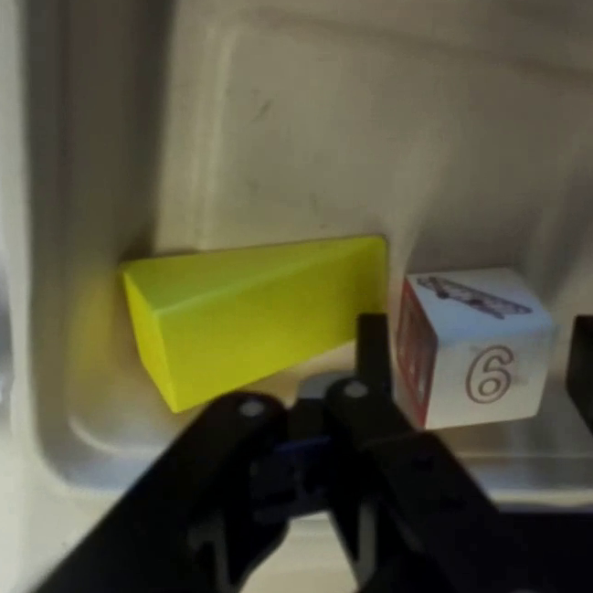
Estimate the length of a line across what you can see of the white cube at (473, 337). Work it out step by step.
Physical size ≈ 4.0 cm
Opposite edges: (470, 270), (479, 424)
Apparent size = √((479 − 470)² + (424 − 270)²) = 154 px
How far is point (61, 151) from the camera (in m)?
0.122
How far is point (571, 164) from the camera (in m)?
0.175
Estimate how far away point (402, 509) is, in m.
0.087
